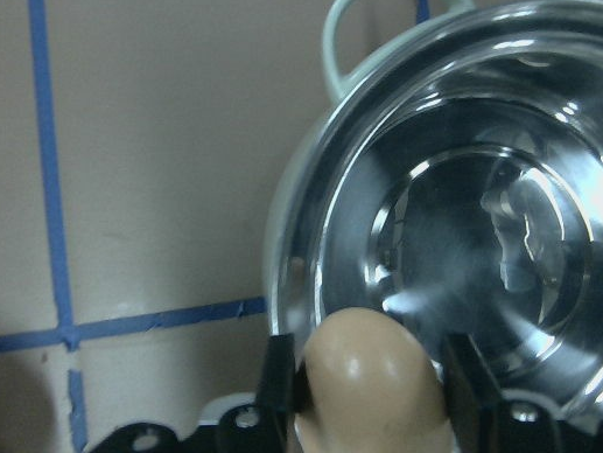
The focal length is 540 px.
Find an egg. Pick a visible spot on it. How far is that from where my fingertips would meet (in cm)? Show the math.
Where the fingertips would meet: at (368, 368), depth ≈ 16.0 cm
Egg: at (376, 401), depth ≈ 14.3 cm
Ahead = object depth − fingertip depth = 14.3 − 16.0 = -1.7 cm
Right of the fingertips ≈ 0.1 cm
Down from the fingertips ≈ 0.2 cm
Straight-line distance = √(ahead² + right² + down²) = √((-1.7)² + 0.1² + 0.2²) = 1.7 cm
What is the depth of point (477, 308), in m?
0.303
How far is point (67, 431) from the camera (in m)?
0.314
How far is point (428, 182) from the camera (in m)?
0.302
